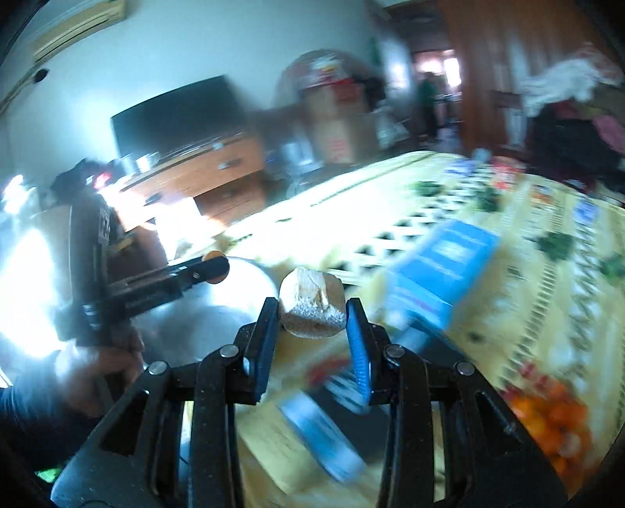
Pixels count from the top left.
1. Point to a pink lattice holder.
I'd need a view that shows the pink lattice holder, and this one doesn't.
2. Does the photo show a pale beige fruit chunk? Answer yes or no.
Yes
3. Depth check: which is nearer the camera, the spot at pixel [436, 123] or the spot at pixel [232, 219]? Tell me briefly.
It's the spot at pixel [232, 219].
